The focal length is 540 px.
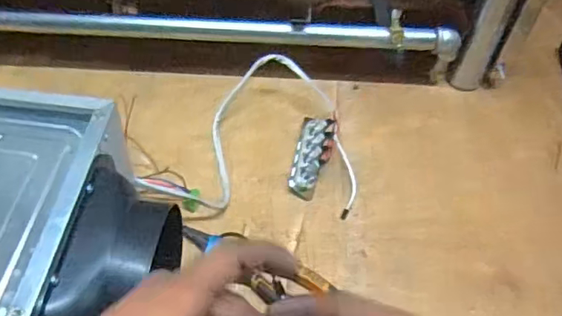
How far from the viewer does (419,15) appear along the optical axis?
3.088 ft

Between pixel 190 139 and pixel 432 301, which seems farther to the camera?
pixel 190 139

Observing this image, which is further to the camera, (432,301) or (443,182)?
(443,182)

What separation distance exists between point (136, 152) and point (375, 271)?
342mm

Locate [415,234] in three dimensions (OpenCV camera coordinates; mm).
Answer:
(165, 93, 674)

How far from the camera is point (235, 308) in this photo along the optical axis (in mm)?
309

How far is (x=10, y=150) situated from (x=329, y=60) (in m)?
0.53

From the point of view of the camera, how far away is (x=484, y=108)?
80.8 centimetres

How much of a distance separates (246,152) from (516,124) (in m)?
0.39

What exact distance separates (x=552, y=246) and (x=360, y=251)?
0.23 meters

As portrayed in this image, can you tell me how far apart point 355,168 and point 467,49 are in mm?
251

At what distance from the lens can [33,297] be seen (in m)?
0.37

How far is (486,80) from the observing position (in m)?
0.84

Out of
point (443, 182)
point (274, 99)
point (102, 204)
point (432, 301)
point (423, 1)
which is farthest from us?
point (423, 1)

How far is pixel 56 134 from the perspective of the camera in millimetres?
480

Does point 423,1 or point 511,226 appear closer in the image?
point 511,226

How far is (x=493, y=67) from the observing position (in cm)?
81.7

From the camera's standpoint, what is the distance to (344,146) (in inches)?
29.84

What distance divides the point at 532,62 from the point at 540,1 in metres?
0.28

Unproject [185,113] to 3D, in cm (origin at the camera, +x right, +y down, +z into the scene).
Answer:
(-13.8, -6.5, 77.7)

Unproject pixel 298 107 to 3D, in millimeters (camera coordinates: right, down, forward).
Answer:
(25, -75, 793)

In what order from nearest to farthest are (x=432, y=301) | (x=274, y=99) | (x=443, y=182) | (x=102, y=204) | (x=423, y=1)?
(x=102, y=204) < (x=432, y=301) < (x=443, y=182) < (x=274, y=99) < (x=423, y=1)

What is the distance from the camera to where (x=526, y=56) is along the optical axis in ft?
3.15
